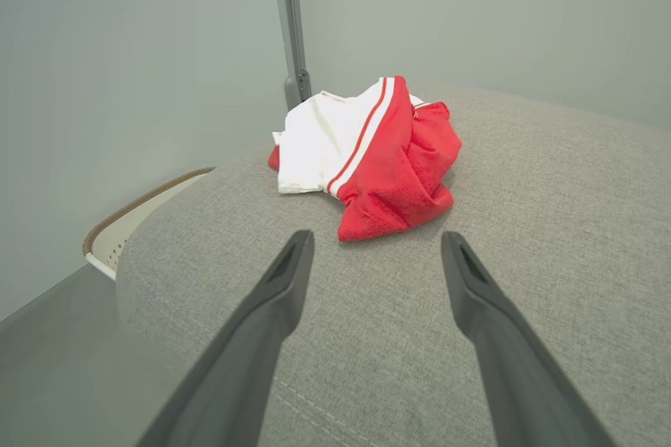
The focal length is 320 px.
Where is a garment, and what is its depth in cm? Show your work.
Location: (366, 150)
Edges: (278, 180), (458, 139)
Size in the image = sqrt((458 - 278)**2 + (180 - 139)**2) = 185 px
True size ~ 15.0 cm
Distance = focal length * true size / size in the image = 320 * 15.0 / 185 = 25.9 cm
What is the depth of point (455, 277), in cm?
8.9
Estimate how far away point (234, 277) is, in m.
0.216
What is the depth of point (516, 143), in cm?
31.7
